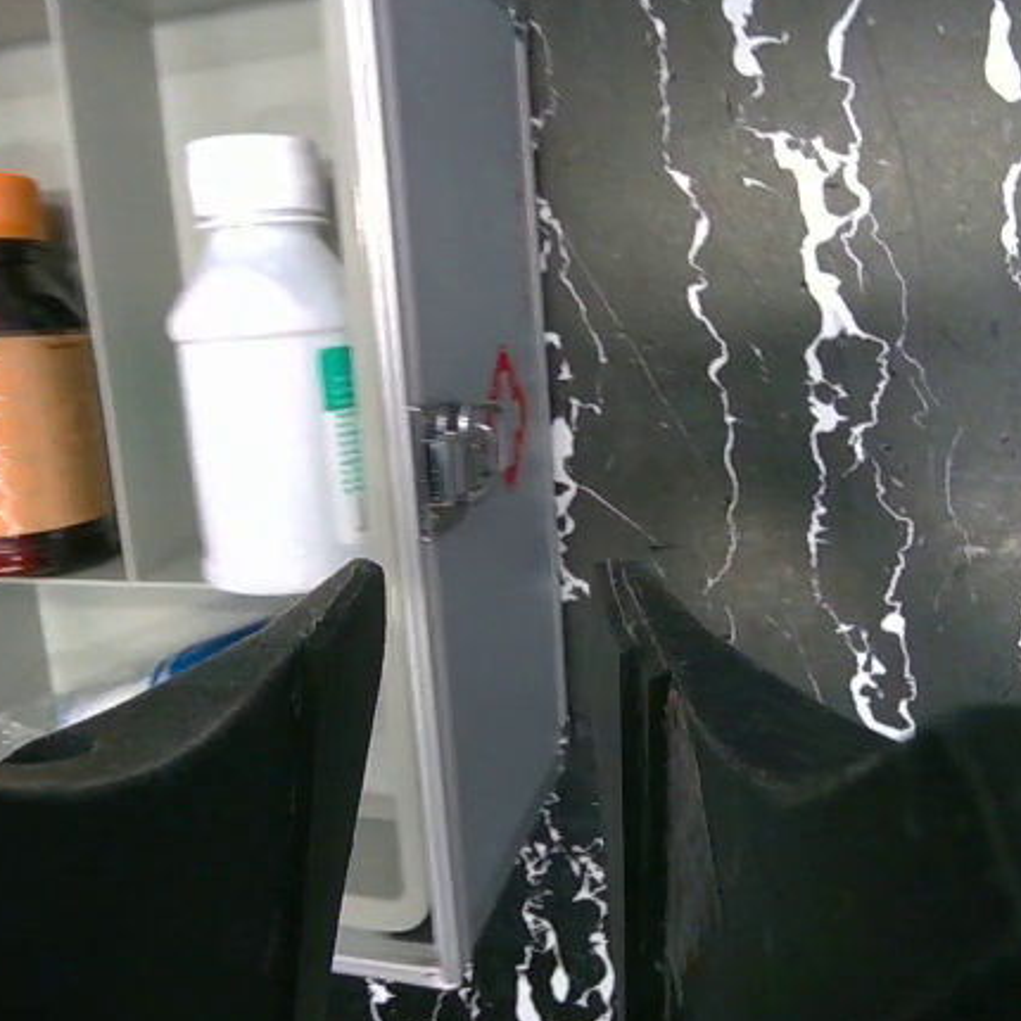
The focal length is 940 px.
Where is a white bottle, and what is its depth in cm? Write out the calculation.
Location: (257, 326)
Edge pixels: (235, 137), (287, 592)
Apparent size = sqrt((287 - 235)**2 + (592 - 137)**2) = 458 px
Actual size ~ 9.9 cm
Depth = focal length * actual size / apparent size = 940 * 9.9 / 458 = 20.3 cm
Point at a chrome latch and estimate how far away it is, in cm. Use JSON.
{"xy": [464, 452], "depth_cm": 20.6}
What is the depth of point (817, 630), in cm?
29.9
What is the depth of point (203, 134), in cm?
23.5
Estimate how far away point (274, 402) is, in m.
0.20
